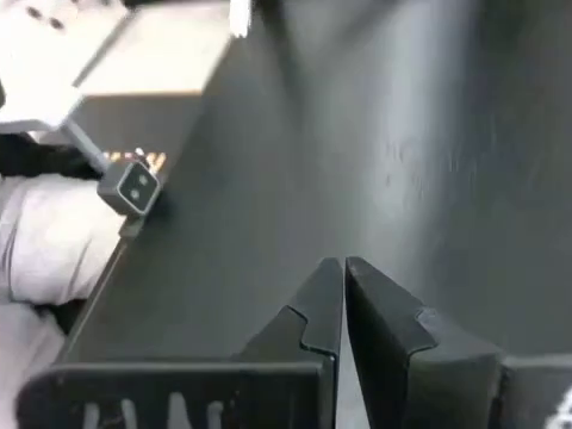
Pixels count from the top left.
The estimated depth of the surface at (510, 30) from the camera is 0.44 m.
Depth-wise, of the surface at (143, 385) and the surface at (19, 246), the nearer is the surface at (143, 385).
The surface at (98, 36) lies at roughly 2.64 m from the camera.
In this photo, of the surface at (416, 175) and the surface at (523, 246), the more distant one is the surface at (416, 175).
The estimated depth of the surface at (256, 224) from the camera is 0.37 m.
